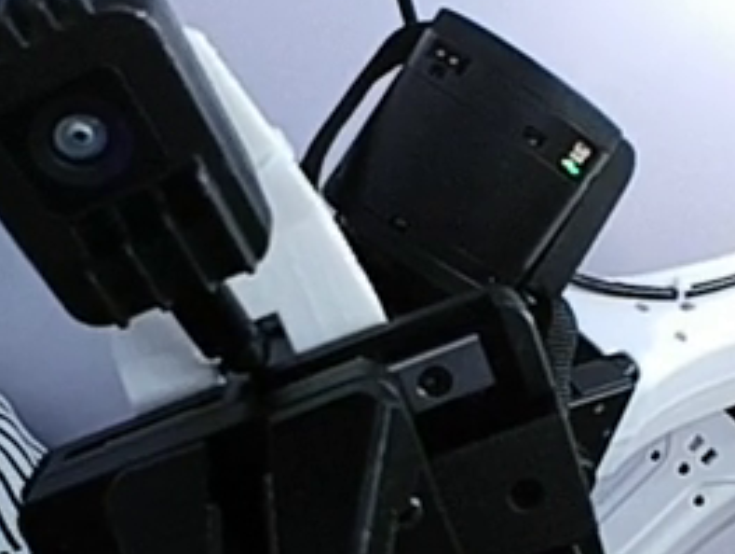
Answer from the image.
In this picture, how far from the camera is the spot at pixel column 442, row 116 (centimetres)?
22.8 centimetres
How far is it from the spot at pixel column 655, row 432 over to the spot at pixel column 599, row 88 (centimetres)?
34.1 centimetres
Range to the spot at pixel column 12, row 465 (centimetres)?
54.0 centimetres
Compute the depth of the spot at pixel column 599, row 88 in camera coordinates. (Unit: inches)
24.6 inches
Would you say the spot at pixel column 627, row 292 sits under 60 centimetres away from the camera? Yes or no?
yes
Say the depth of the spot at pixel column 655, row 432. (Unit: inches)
13.4 inches
